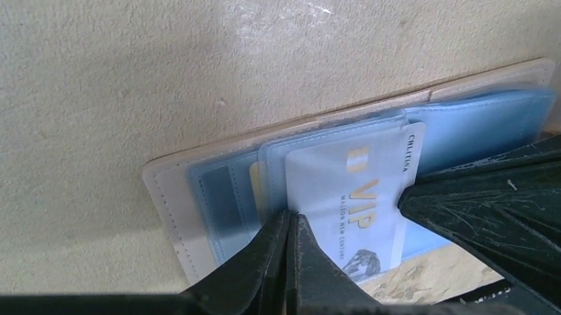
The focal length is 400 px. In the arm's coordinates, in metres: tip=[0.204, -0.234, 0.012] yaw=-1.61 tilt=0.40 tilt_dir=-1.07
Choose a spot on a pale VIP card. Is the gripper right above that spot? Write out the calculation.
Pale VIP card: at (348, 174)
Where the gripper would land: (282, 205)
Gap right in the image ≈ 0.025 m
Gap up in the image ≈ 0.013 m
Image right, in the arm's axes = (cos(yaw), sin(yaw)) = (cos(-1.61), sin(-1.61)) = (-0.039, -0.999)
Image up, in the arm's axes = (-sin(yaw), cos(yaw)) = (0.999, -0.039)
Move = gap right · image right + gap up · image up = 0.025 · (-0.039, -0.999) + 0.013 · (0.999, -0.039) = (0.012, -0.025) m
Goal = tip + move = (0.204, -0.234) + (0.012, -0.025) = (0.216, -0.259) m
Distance to move = √(0.012² + (-0.025)²) = 0.028 m
Lined up (within 0.02 m)? 0.028 ≥ 0.02, so no
